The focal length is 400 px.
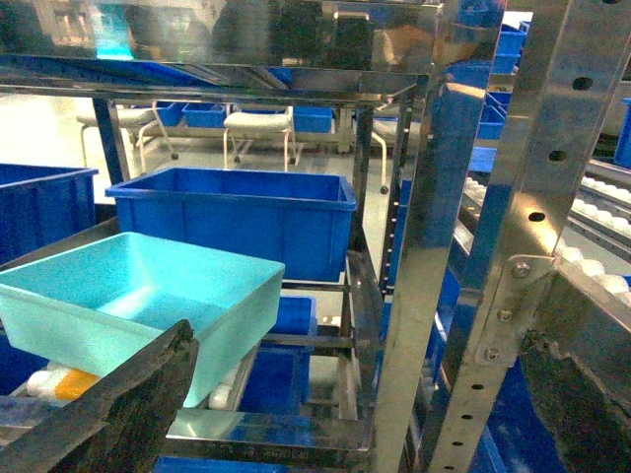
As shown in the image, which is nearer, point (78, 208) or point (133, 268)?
point (133, 268)

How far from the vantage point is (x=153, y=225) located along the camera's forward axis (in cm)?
78.2

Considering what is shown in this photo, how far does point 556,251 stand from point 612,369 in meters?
0.116

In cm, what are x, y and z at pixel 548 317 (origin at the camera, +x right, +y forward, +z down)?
(19.6, 34.0, 6.3)

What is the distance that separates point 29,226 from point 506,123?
99.3 cm

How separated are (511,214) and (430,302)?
0.311ft

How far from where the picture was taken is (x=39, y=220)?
36.19 inches

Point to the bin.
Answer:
[139, 297]

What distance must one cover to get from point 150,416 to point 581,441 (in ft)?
0.281

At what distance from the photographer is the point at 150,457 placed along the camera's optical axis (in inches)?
3.11

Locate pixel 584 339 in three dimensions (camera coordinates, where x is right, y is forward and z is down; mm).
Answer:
(198, 298, 72)

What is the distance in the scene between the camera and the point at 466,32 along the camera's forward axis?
0.741 ft

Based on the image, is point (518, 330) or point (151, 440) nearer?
point (151, 440)

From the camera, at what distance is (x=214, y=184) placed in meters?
1.094

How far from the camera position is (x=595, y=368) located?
287mm

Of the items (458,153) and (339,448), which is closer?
(458,153)

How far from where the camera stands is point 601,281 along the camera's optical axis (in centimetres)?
36.6

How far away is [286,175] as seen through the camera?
109.1cm
